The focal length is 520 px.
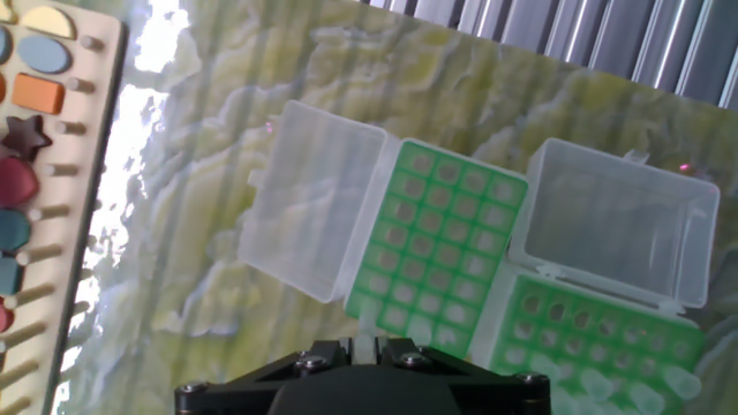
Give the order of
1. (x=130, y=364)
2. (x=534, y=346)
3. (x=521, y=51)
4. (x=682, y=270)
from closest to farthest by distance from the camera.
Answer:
(x=534, y=346)
(x=682, y=270)
(x=521, y=51)
(x=130, y=364)

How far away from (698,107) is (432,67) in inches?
9.12

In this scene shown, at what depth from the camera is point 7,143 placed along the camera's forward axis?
46.3 cm

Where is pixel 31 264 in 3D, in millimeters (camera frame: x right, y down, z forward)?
(-311, 56, 478)

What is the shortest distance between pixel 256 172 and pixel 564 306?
0.28 metres

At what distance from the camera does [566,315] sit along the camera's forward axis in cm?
33.8

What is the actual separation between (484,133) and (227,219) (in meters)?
0.24

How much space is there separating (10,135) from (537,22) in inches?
18.66

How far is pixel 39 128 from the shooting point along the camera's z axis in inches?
18.26

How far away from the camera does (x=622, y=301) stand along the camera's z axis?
339 millimetres

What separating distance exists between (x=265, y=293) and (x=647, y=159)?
0.36 metres

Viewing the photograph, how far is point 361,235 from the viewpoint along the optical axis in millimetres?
464

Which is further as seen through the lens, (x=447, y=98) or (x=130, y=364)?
(x=130, y=364)

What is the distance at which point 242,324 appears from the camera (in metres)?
0.49

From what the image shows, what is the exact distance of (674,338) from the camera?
0.34m

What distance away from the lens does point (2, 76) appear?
46.1 cm

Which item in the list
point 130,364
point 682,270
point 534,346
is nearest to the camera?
point 534,346

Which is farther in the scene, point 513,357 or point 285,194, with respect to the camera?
point 285,194

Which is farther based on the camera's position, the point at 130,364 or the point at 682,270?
the point at 130,364

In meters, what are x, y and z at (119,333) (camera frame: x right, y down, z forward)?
(-0.238, 0.123, 0.492)

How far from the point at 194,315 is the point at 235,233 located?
87 millimetres

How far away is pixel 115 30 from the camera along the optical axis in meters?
0.46

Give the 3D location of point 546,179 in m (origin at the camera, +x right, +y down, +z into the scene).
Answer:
(0.154, -0.021, 0.462)
